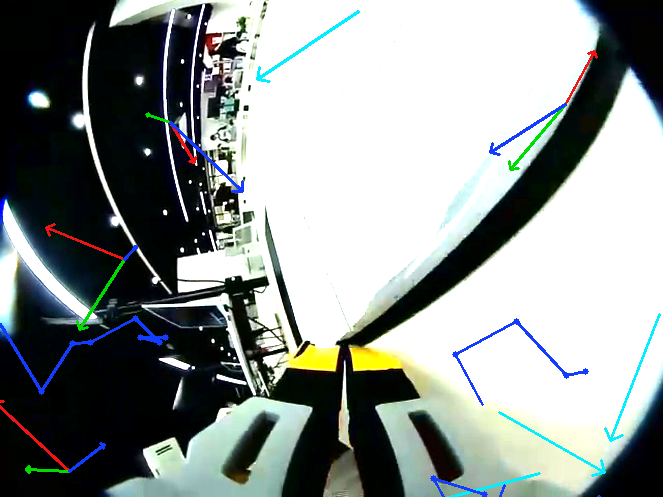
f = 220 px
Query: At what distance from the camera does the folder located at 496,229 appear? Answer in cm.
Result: 4.5 centimeters
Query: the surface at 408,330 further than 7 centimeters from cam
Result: yes
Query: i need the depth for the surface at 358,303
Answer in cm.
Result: 9.7 centimeters
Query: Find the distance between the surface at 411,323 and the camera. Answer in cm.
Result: 8.3 centimeters
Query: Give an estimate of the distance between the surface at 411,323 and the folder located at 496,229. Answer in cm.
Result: 5.2 centimeters
